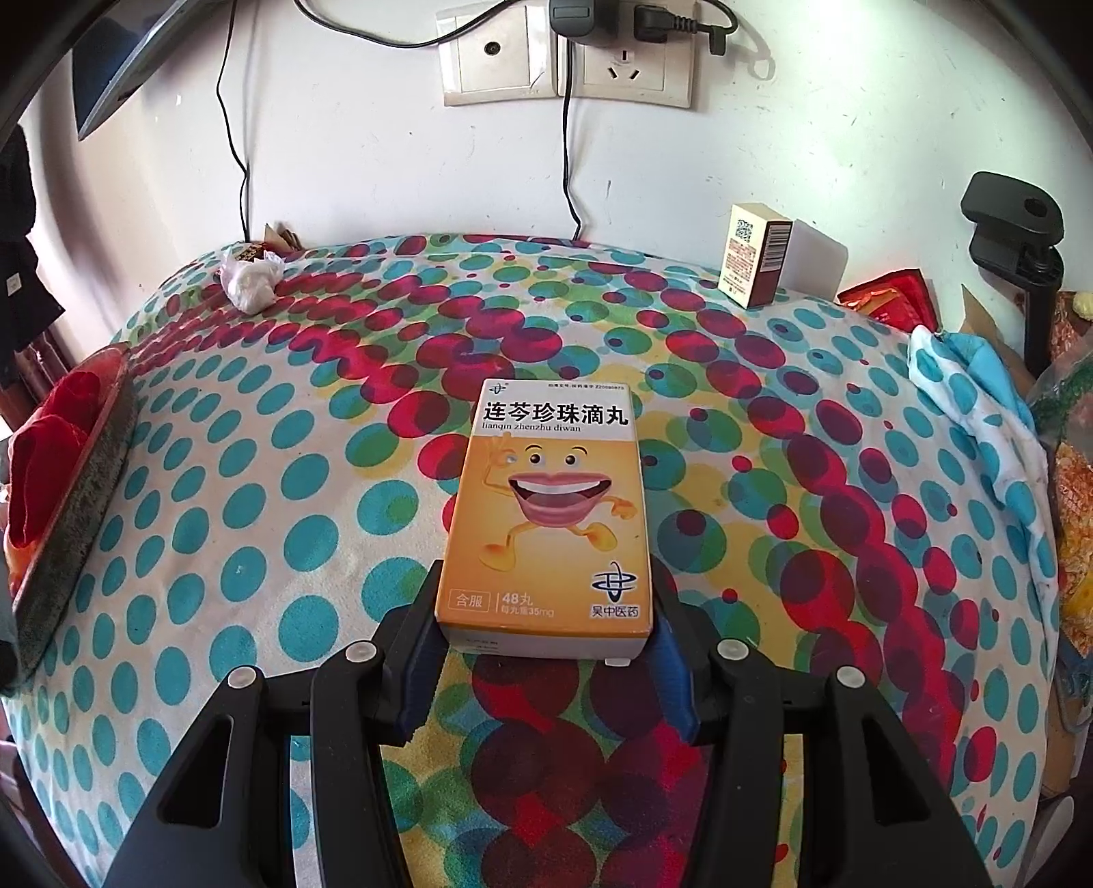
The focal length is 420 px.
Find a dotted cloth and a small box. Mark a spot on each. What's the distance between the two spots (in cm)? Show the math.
Dotted cloth: at (837, 525), depth ≈ 13.2 cm
Small box: at (548, 547), depth ≈ 9.9 cm
Offset in the image plane ≈ 11.1 cm
Depth offset = 13.2 − 9.9 = 3.3 cm
Straight-line distance = √(offset in the image plane² + depth offset²) = √(11.1² + 3.3²) = 11.6 cm
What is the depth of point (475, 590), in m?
0.092
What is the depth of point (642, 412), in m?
0.171
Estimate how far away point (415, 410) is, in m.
0.175
